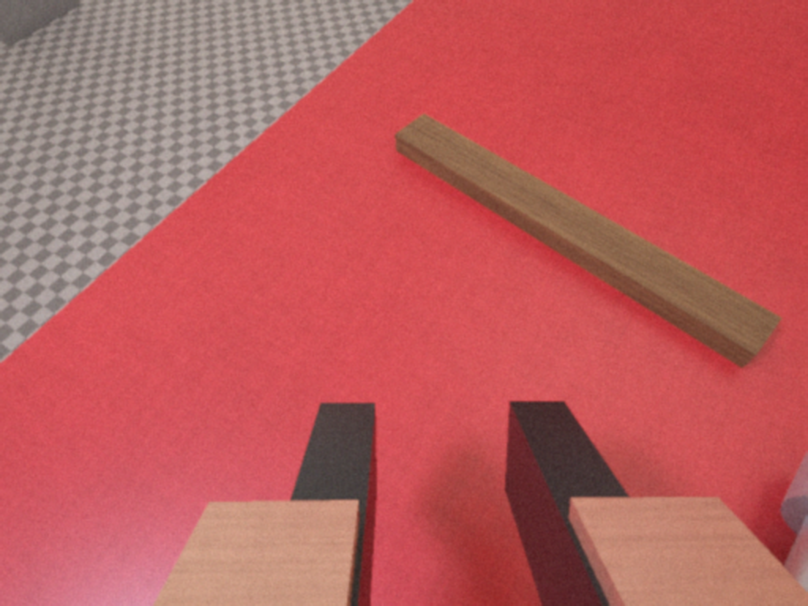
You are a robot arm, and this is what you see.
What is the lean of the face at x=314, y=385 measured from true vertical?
About 90 deg

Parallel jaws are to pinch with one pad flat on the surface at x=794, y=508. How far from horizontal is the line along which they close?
About 0 deg

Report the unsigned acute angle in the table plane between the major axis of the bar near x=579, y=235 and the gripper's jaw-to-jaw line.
About 45 deg

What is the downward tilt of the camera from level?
About 56 deg

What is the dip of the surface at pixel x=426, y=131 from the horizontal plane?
About 0 deg

